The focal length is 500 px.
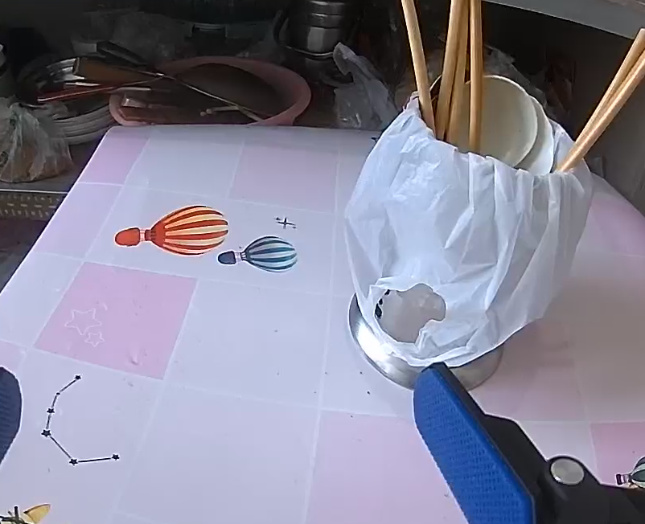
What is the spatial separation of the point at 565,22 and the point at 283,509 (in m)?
0.845

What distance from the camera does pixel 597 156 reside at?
0.662 metres

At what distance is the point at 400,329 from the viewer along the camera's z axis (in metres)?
0.285

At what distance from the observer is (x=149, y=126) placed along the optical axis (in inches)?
20.18

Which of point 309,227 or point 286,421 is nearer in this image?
point 286,421

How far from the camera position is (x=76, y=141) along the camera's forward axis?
65.3 cm

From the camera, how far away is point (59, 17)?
2.819 ft

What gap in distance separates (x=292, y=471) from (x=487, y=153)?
0.218 m

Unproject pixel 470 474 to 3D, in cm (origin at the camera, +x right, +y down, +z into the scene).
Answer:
(3.2, 4.3, 9.2)

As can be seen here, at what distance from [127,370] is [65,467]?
80 millimetres

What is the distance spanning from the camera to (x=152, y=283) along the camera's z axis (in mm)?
361

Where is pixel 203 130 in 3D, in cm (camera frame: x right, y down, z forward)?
(-12.6, -14.3, 51.3)

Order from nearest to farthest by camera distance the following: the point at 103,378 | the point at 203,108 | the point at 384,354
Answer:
the point at 103,378, the point at 384,354, the point at 203,108

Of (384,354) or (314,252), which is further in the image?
(314,252)

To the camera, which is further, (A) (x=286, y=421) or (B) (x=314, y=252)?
(B) (x=314, y=252)

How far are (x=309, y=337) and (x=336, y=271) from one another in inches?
2.77

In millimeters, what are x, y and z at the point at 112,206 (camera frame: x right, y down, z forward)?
(-188, -50, 417)

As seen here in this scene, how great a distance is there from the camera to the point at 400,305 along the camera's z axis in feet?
0.928

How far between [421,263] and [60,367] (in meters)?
0.237

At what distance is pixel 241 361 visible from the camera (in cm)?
32.1

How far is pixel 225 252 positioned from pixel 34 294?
0.158 meters

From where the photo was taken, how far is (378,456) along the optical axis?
28.2 cm

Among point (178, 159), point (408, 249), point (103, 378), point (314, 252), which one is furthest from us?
point (178, 159)
